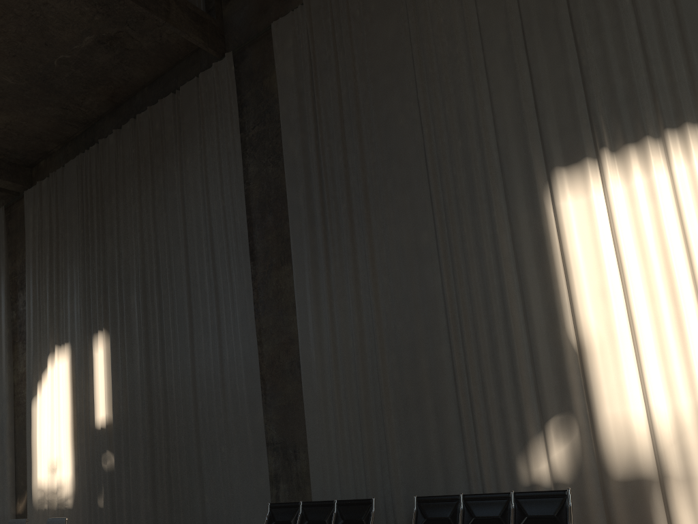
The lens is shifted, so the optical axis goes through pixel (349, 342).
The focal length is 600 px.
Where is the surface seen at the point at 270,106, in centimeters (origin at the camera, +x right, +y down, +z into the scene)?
(-134, -407, 1031)

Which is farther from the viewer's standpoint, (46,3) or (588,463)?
(46,3)

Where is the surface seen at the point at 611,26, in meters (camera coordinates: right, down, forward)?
(3.00, -3.61, 6.84)

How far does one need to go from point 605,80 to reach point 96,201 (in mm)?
10494

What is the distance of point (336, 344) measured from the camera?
8.86m

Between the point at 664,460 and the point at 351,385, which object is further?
the point at 351,385

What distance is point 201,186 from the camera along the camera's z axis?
1095 cm

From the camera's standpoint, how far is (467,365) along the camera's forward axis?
7.52 metres

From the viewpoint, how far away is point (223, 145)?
10.7 meters

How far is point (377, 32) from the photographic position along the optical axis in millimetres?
8844

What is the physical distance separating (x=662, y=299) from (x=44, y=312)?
42.8 ft

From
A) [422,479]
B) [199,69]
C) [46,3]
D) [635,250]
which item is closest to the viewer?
[635,250]

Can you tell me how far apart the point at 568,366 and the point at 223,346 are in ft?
19.2

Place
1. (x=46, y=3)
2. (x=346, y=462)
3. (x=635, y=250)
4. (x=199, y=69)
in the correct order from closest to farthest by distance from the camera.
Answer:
1. (x=635, y=250)
2. (x=346, y=462)
3. (x=46, y=3)
4. (x=199, y=69)

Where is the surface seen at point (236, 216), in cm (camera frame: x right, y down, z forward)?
(-195, -219, 1039)

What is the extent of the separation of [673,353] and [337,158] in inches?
212

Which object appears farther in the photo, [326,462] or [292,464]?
[292,464]

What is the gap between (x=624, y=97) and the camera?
6700 mm

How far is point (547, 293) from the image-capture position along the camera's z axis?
703 centimetres

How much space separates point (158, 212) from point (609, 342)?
8684 millimetres

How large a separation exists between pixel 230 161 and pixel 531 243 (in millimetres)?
5821

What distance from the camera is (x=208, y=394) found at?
34.1 ft

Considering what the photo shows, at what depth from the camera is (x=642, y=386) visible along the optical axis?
639 cm
